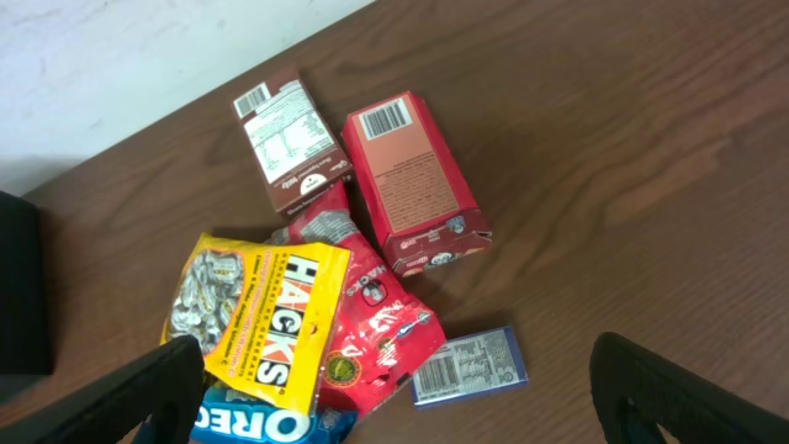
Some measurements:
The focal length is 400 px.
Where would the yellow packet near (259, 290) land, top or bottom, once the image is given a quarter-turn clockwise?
top
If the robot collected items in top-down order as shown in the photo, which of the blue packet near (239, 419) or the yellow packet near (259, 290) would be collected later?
the blue packet
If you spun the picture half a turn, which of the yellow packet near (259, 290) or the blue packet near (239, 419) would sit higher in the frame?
the blue packet
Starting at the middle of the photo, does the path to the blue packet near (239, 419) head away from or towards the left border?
towards
